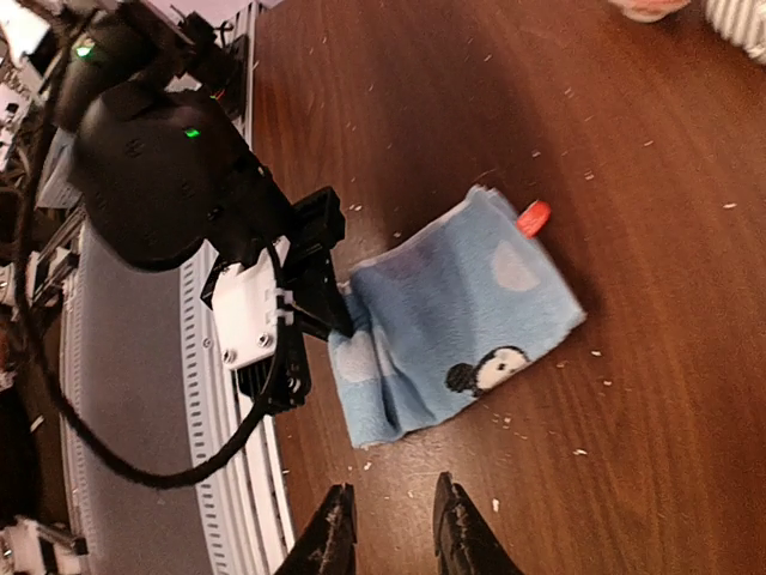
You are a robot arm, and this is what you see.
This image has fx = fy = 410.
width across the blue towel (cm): 17.5
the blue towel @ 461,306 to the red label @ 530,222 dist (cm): 7.7
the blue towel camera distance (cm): 28.1
